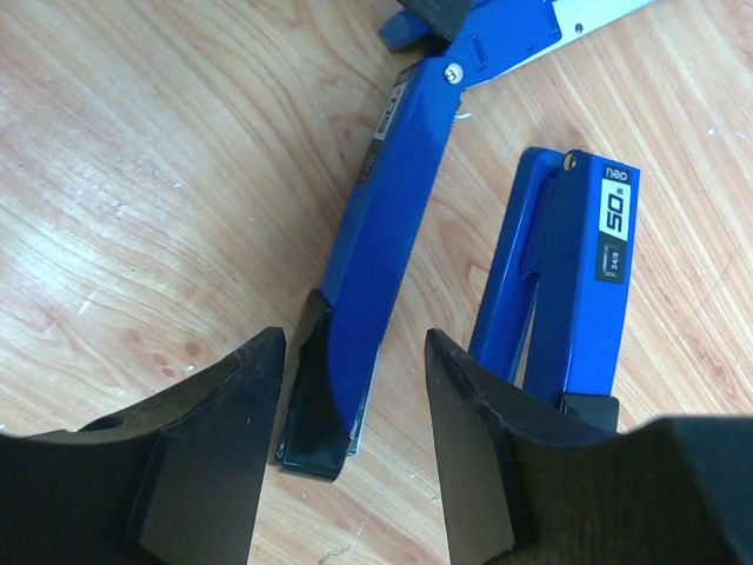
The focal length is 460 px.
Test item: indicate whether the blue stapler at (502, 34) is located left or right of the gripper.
right
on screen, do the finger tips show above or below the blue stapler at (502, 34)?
below
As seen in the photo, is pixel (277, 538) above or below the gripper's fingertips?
below
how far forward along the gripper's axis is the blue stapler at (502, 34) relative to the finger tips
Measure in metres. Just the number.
0.066
